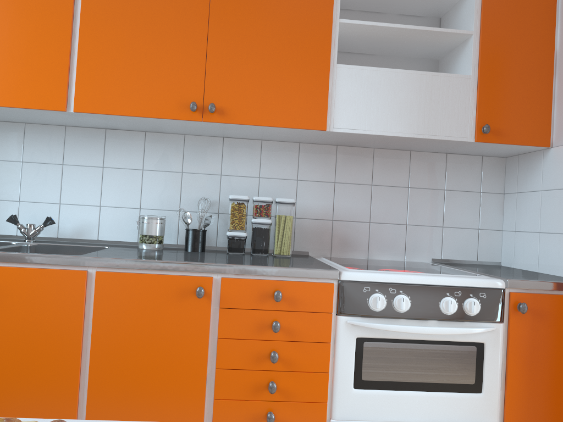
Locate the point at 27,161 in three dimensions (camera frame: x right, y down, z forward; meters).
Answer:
(-1.13, -0.21, 2.29)

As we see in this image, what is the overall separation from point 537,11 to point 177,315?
198 cm

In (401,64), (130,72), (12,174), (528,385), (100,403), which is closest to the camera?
(100,403)

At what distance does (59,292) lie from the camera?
1645mm

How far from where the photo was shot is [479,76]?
2.10m

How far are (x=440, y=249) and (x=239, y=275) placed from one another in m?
1.21

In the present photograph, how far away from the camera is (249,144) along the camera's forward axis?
7.79 feet

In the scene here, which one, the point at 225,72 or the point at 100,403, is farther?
the point at 225,72

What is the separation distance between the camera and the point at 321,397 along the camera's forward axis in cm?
170

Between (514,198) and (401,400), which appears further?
(514,198)

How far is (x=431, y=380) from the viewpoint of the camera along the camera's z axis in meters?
1.74

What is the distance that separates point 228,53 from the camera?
2.02m

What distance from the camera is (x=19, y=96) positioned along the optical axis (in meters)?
1.95

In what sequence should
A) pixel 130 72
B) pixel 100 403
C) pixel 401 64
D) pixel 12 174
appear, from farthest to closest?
pixel 401 64, pixel 12 174, pixel 130 72, pixel 100 403

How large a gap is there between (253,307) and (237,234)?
20.3 inches

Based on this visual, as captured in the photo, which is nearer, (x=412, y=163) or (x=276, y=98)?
(x=276, y=98)

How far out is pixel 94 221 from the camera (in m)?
2.31

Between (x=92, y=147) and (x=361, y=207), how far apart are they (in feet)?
4.38

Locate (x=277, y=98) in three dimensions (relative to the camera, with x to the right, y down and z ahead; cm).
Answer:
(5, -45, 203)

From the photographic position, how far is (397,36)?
2188 millimetres

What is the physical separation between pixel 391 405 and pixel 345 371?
0.21 m

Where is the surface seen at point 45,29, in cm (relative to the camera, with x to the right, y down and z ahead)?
(-89, -71, 196)

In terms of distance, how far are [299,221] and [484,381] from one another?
41.2 inches
